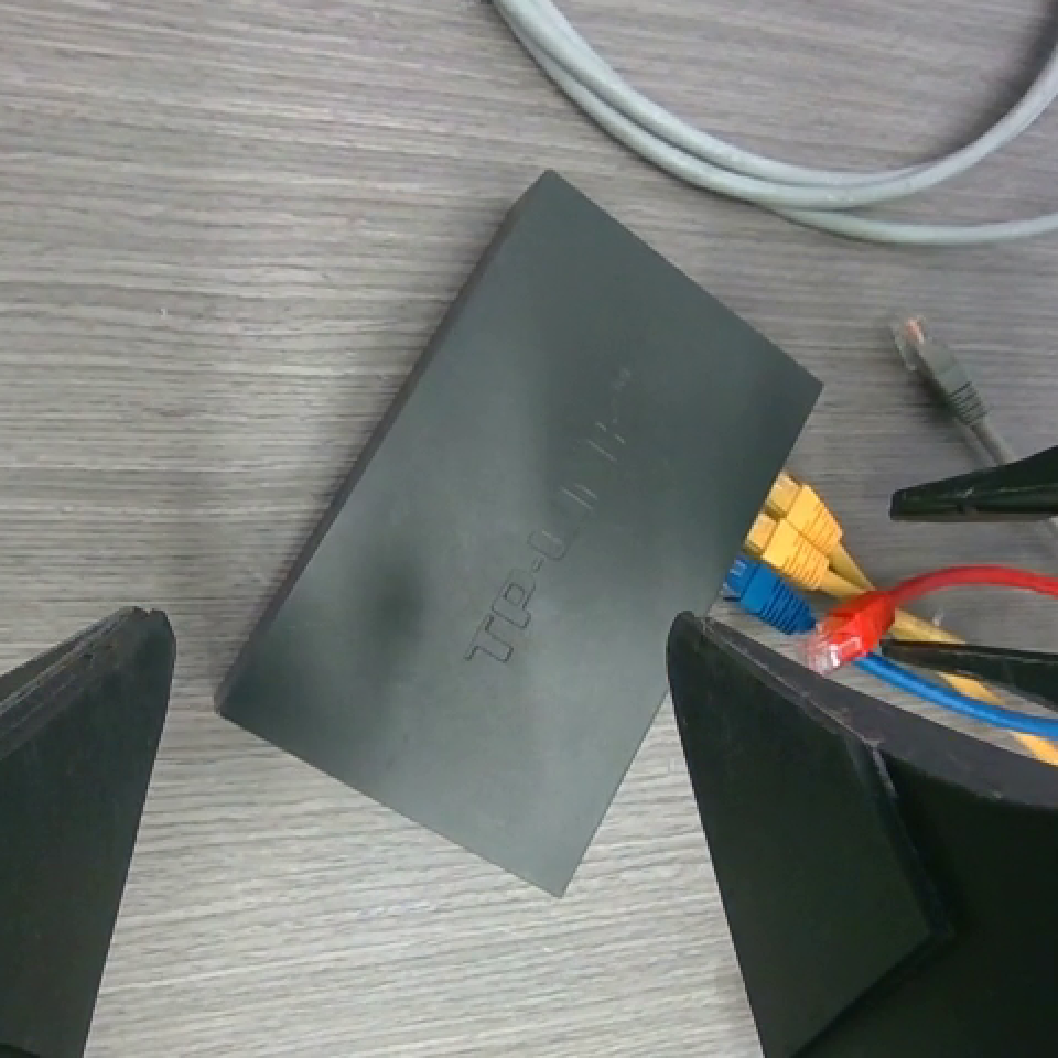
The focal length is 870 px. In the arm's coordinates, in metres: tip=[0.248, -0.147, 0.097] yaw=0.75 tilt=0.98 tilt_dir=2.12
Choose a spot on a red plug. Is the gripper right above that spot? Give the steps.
Red plug: at (860, 622)
Spot straight below the gripper: (352, 628)
Offset right in the picture ≈ 0.144 m
Offset up in the picture ≈ 0.000 m
Picture right, in the arm's axes = (cos(yaw), sin(yaw)) = (cos(0.75), sin(0.75)) = (0.732, 0.682)
Picture up, in the arm's axes = (-sin(yaw), cos(yaw)) = (-0.682, 0.732)
Move = offset right × picture right + offset up × picture up = 0.144 × (0.732, 0.682) + 0.000 × (-0.682, 0.732) = (0.105, 0.098) m
New position = tip + move = (0.248, -0.147) + (0.105, 0.098) = (0.353, -0.049) m
Length of the move = √(0.105² + 0.098²) = 0.144 m
Lined up (within 0.02 m)? 0.144 ≥ 0.02, so no
